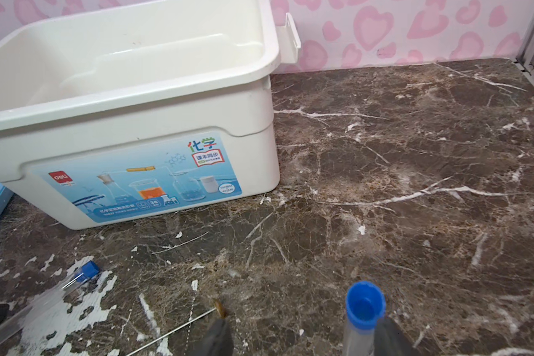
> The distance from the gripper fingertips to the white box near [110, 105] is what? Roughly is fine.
9 inches
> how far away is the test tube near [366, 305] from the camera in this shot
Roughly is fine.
5 inches
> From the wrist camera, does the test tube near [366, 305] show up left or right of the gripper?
right
